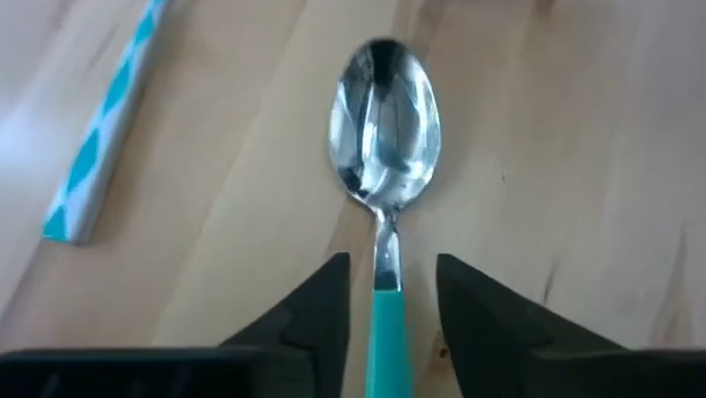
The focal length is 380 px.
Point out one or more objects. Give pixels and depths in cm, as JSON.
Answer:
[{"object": "teal-handled metal spoon", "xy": [381, 164], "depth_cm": 12.3}]

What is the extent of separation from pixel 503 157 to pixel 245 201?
95mm

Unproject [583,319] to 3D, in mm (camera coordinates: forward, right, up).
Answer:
(124, 77, -40)

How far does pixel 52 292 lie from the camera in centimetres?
12.9

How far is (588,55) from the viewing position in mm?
149

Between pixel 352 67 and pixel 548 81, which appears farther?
pixel 548 81

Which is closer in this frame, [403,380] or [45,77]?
[403,380]

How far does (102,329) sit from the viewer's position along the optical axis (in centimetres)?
12.6

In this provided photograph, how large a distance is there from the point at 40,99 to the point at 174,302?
0.096 meters

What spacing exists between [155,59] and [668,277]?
20.5cm

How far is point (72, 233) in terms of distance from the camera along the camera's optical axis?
12.5 cm

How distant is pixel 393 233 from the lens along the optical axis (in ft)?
0.419

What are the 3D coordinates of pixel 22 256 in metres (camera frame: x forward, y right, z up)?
(0.132, -0.114, -0.020)

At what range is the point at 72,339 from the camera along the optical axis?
125mm

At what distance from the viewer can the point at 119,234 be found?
0.439 feet

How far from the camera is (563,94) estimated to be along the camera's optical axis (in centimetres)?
14.5

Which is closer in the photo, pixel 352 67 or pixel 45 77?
pixel 352 67

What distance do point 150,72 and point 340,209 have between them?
3.65 inches
